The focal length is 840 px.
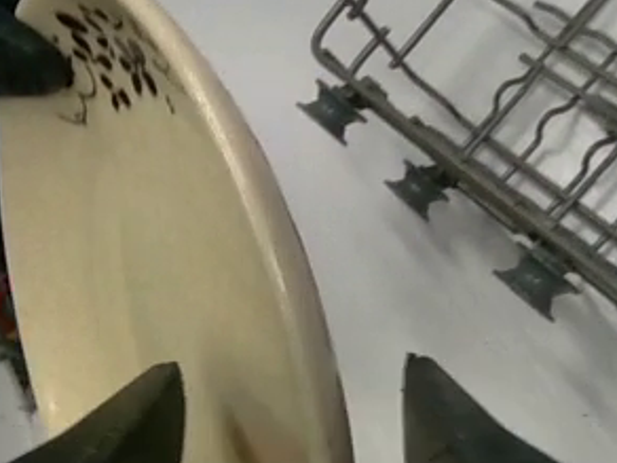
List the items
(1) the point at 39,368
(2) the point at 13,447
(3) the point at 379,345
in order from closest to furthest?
(1) the point at 39,368
(3) the point at 379,345
(2) the point at 13,447

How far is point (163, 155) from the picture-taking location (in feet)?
0.51

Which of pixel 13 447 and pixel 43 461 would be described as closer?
pixel 43 461

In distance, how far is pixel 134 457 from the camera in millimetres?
107

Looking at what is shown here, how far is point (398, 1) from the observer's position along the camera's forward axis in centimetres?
47.9

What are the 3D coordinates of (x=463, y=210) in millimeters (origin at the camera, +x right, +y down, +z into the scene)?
(77, -10, 416)

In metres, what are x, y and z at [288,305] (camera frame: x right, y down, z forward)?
(-0.002, 0.009, 0.105)

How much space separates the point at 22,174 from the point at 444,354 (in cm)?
24.8

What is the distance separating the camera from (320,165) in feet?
1.55

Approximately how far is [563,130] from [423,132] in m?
0.09

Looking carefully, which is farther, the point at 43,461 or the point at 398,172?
the point at 398,172

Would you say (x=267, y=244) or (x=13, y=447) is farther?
(x=13, y=447)

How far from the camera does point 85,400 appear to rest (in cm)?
19.6

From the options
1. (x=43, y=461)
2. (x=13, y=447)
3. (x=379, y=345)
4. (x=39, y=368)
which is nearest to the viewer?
(x=43, y=461)

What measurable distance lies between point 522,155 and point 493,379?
0.11 metres

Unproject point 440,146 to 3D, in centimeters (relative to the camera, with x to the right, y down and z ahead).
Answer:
(5.4, -3.4, 34.0)

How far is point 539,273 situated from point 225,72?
0.29m

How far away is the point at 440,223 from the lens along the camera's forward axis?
42.1 cm

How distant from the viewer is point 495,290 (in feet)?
1.29

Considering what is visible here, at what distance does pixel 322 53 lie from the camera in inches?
14.79

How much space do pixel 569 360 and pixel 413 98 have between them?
0.17 metres

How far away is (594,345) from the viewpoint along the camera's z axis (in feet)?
1.19

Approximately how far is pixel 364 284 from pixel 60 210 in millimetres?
252
